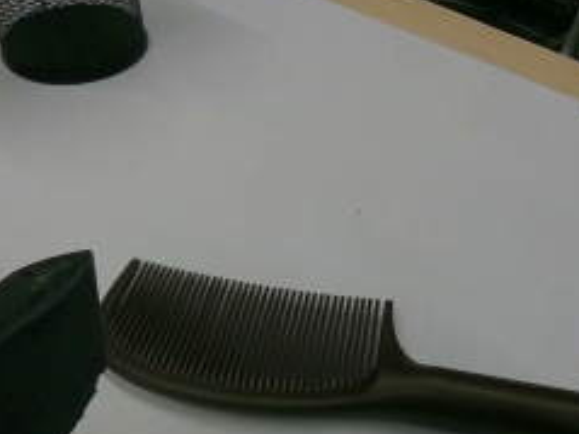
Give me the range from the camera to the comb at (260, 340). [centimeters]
18.5 centimeters.

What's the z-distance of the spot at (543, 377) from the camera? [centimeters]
18.3 centimeters.

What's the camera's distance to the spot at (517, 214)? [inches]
9.4 inches.

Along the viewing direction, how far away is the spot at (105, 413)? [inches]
6.7 inches.

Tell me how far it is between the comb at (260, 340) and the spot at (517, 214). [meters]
0.135 meters.

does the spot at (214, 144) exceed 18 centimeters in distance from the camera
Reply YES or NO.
YES.

